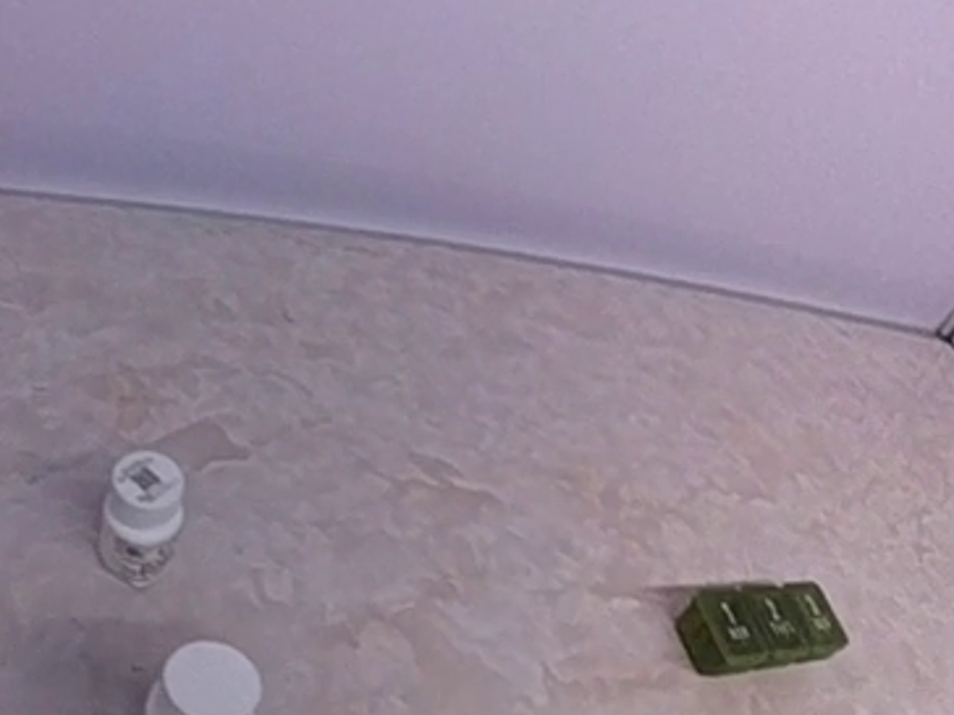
<question>Would it be wrong to say the white cap at (x=148, y=485) is in the right half of the picture?</question>
<answer>Yes.</answer>
<question>After turning this image 90 degrees to the right, is the white bottle at (x=205, y=695) in the top or bottom half?</question>
<answer>Top.</answer>
<question>Rejecting the object shown higher in the frame, which of the white bottle at (x=205, y=695) or the white cap at (x=148, y=485) would be chosen?</question>
<answer>The white bottle.</answer>
